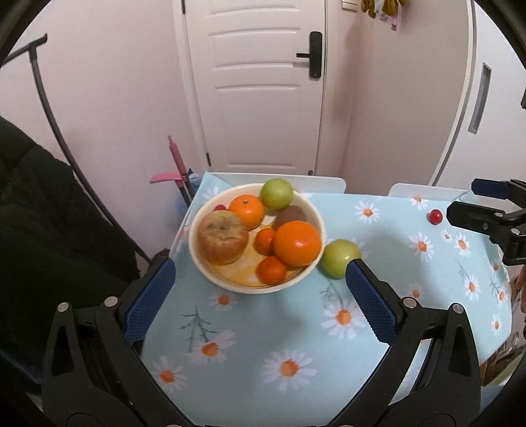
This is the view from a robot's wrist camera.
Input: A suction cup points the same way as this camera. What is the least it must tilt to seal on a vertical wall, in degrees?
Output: 49 degrees.
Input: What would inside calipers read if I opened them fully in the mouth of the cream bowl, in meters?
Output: 0.185 m.
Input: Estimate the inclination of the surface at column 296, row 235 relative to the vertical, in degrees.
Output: 82 degrees.
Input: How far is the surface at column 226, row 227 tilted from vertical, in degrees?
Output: 79 degrees.
